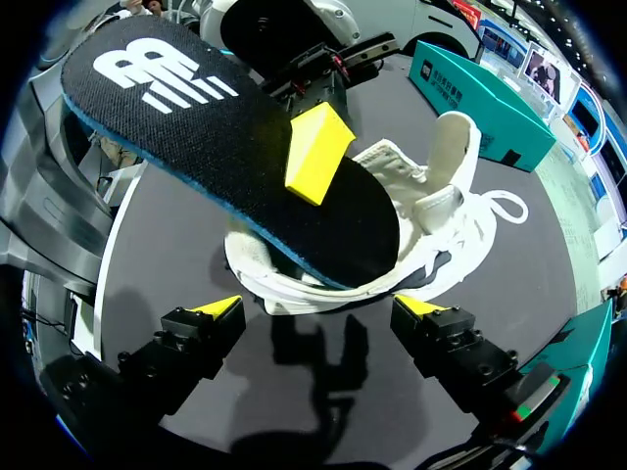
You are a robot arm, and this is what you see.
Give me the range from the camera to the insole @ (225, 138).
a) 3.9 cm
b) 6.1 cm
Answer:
b)
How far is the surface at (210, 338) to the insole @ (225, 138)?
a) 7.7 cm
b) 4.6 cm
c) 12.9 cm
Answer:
a)
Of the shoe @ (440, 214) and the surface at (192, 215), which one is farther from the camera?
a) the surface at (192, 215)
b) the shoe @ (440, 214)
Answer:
a)
